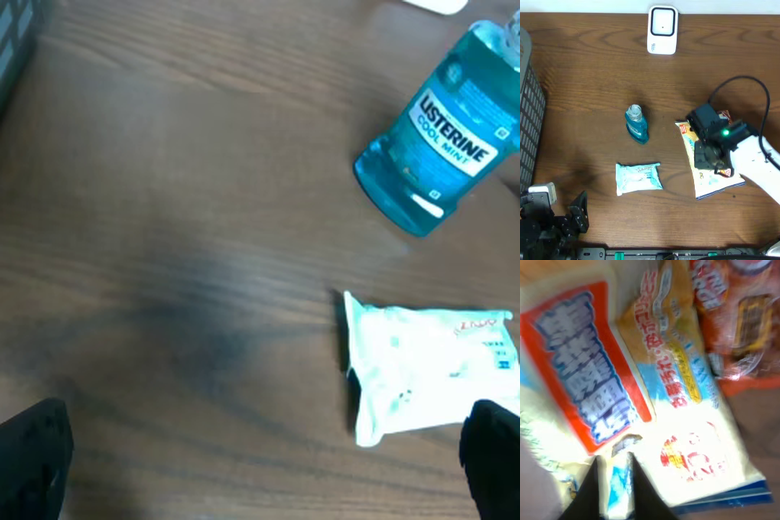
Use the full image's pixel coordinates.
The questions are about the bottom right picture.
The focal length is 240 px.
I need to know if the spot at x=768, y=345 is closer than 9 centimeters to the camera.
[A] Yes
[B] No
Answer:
[B] No
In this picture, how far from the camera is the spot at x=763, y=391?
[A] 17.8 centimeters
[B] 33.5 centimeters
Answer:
[A] 17.8 centimeters
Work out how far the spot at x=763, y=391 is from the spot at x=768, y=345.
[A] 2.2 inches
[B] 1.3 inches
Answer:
[B] 1.3 inches
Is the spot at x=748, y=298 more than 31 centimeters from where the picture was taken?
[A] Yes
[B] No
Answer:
[B] No
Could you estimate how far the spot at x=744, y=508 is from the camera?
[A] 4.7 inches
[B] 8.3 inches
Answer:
[B] 8.3 inches
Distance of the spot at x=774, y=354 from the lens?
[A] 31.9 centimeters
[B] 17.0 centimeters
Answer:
[B] 17.0 centimeters
